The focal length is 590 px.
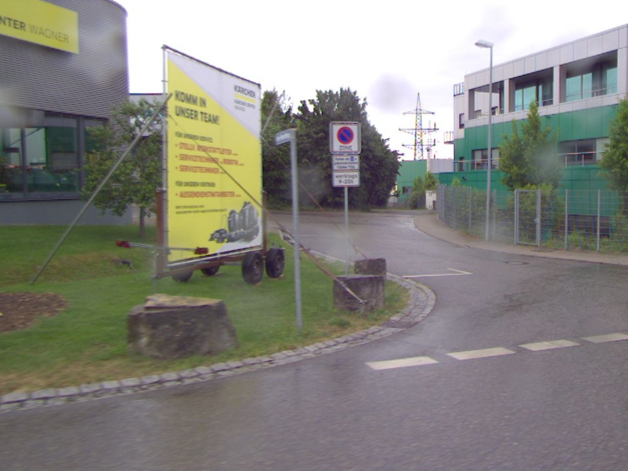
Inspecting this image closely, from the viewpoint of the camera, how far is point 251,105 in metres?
13.5

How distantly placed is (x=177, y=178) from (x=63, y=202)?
46.8 feet

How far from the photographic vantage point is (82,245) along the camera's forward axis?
17.2 meters

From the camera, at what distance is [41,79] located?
2236 centimetres

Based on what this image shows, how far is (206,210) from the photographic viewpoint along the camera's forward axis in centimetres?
1184

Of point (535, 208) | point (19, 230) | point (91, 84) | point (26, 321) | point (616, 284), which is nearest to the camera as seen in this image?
point (26, 321)

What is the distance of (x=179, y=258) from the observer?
35.8ft

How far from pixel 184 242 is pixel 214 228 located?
3.92ft

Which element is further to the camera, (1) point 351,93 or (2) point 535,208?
(1) point 351,93

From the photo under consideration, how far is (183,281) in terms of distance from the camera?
37.6 ft

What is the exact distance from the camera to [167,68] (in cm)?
1063

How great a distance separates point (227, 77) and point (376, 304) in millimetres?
5968

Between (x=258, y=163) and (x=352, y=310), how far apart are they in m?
5.96

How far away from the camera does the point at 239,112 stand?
508 inches

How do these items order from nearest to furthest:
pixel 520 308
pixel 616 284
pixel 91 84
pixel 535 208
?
pixel 520 308 → pixel 616 284 → pixel 535 208 → pixel 91 84

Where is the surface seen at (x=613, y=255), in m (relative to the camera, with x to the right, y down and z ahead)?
(9.14, 0.62, 16.84)

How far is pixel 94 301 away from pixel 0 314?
1294mm

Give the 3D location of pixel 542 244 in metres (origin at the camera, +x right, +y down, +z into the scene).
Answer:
(8.13, 0.34, 20.00)

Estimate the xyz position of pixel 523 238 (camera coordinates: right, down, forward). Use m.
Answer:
(8.08, 0.15, 21.76)

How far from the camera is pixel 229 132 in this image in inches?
496

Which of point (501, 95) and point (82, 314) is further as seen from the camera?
point (501, 95)

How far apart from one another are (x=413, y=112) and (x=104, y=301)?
23.7 ft

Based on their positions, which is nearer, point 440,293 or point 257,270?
point 440,293
